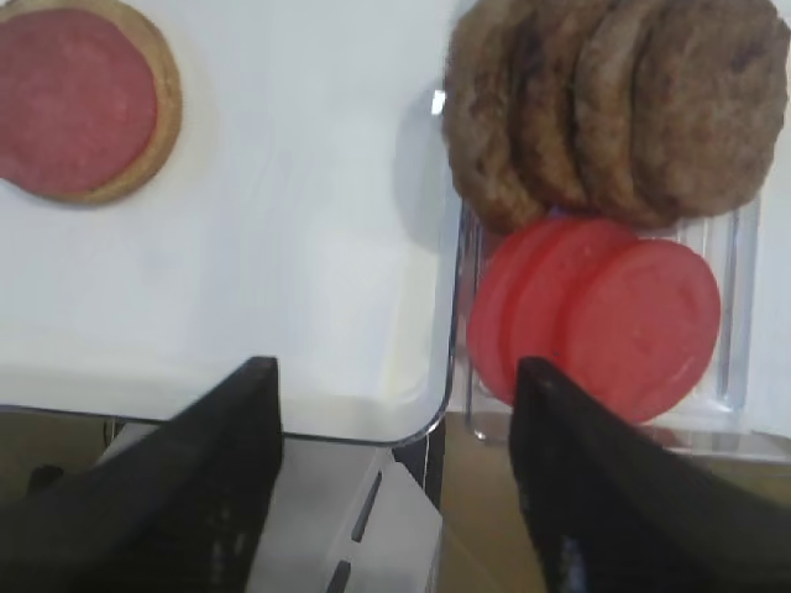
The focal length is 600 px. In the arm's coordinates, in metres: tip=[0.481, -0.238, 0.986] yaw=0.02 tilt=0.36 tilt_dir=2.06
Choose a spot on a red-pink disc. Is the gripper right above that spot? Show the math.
Red-pink disc: at (69, 99)
Going straight down, the gripper lands at: (451, 313)
Offset right in the picture ~ -0.164 m
Offset up in the picture ~ 0.093 m
Picture right, in the arm's axes = (cos(yaw), sin(yaw)) = (cos(0.02), sin(0.02)) = (1.000, 0.020)
Picture up, in the arm's axes = (-sin(yaw), cos(yaw)) = (-0.020, 1.000)
Move = offset right * picture right + offset up * picture up = -0.164 * (1.000, 0.020) + 0.093 * (-0.020, 1.000) = (-0.166, 0.090) m
New position = tip + move = (0.481, -0.238) + (-0.166, 0.090) = (0.315, -0.148) m
Length of the move = sqrt((-0.166)**2 + 0.090**2) = 0.189 m
Lined up (within 0.02 m)? 0.189 >= 0.02, so no
